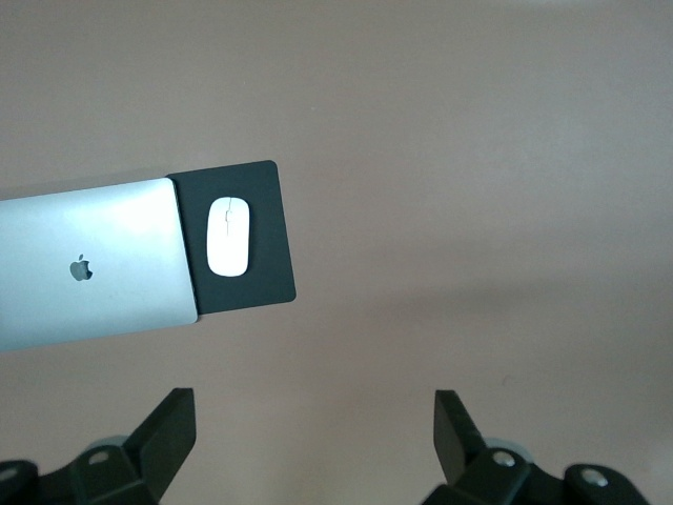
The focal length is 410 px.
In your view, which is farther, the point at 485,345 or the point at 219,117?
the point at 485,345

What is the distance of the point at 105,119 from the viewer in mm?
565

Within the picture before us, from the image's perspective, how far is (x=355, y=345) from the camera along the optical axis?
620 millimetres

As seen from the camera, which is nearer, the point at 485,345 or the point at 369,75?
the point at 369,75

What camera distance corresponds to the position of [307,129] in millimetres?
582

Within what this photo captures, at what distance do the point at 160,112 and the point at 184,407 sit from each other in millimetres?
535

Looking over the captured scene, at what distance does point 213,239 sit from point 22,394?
1.226 feet

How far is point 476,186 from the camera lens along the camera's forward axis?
23.78 inches

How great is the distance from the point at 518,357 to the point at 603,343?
0.139 meters

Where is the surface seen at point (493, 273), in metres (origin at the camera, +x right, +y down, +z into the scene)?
(0.234, 0.024, 0.620)

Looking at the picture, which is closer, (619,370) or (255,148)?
(255,148)

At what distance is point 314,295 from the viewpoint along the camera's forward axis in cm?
60.9

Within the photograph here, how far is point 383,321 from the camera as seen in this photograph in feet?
2.029

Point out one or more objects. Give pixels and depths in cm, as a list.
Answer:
- white mouse [228,237]: 57.2 cm
- closed silver laptop [96,263]: 57.5 cm

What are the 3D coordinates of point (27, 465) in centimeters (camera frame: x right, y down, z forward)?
(-7.7, 5.2, 10.1)

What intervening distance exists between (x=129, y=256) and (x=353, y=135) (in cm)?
36.3

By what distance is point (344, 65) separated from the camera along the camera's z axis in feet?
1.885

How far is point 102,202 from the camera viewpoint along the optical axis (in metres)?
0.566
